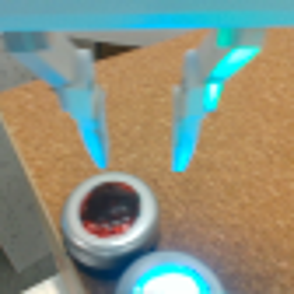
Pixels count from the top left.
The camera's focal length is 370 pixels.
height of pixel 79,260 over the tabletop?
2.0 cm.
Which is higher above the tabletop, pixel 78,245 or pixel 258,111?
Pixel 78,245.
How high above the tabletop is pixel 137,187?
3.8 cm.
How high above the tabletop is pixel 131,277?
4.0 cm.
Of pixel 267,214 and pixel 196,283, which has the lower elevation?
Pixel 267,214.
